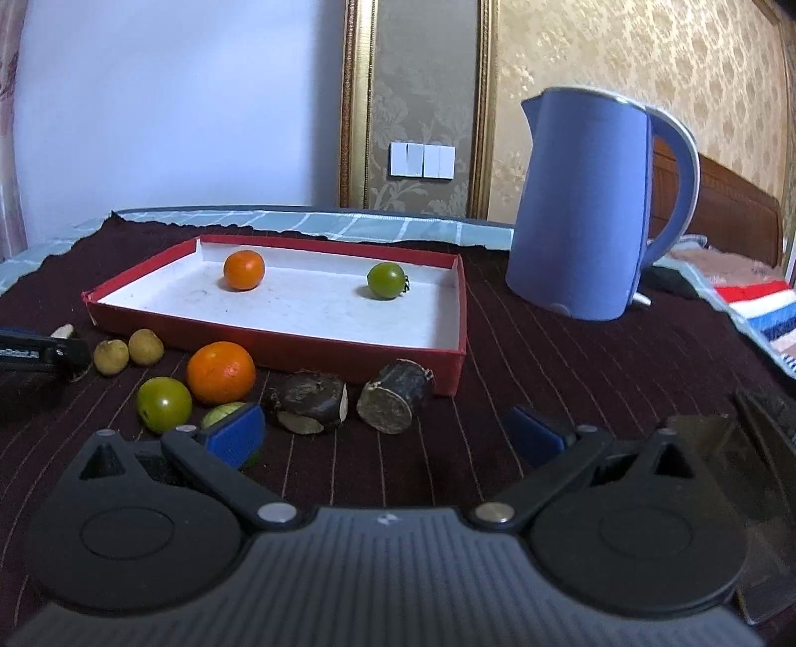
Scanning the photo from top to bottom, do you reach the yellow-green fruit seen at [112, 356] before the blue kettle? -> No
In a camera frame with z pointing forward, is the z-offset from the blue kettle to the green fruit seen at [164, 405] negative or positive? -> Negative
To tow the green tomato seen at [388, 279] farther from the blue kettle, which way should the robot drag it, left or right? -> Left
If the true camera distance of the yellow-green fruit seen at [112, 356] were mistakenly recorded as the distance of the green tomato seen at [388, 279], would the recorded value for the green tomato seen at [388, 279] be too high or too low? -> Too low
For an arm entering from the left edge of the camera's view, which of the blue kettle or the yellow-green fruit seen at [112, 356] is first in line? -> The yellow-green fruit
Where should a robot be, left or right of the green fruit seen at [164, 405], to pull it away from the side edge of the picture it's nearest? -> Right
